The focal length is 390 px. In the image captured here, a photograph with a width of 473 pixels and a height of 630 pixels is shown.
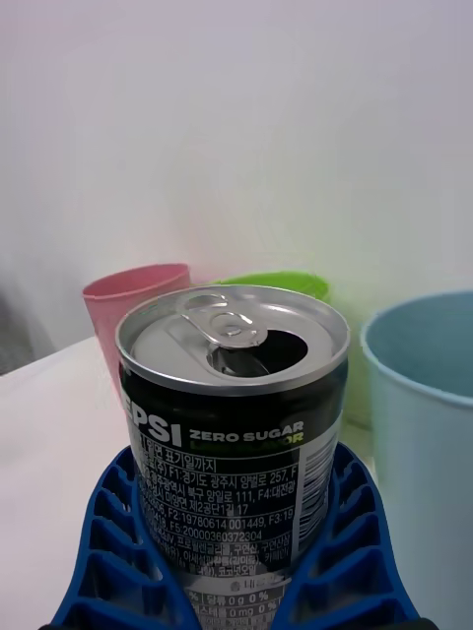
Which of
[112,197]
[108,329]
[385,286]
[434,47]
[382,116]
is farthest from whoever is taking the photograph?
[112,197]

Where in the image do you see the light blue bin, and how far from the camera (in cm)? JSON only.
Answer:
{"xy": [424, 423], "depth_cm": 20.6}

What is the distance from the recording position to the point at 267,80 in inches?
16.70

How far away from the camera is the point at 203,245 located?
1.975ft

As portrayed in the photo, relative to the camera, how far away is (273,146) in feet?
1.476

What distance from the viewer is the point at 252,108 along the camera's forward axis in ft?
1.476

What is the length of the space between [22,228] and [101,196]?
514 millimetres

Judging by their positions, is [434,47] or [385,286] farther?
[385,286]

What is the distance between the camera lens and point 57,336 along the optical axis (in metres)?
1.244

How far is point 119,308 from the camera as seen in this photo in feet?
1.653

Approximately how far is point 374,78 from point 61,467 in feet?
1.977

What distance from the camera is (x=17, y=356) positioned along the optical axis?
5.472ft

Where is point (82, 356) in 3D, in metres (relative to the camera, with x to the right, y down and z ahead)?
(-0.357, 0.092, 0.919)

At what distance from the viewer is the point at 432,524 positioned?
23.3 centimetres

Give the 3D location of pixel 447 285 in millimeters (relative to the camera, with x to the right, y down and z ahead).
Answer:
(209, -31, 372)

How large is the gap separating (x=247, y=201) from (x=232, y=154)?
2.46 inches

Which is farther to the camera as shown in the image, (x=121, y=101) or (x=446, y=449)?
(x=121, y=101)

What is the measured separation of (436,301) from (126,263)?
61.4 centimetres
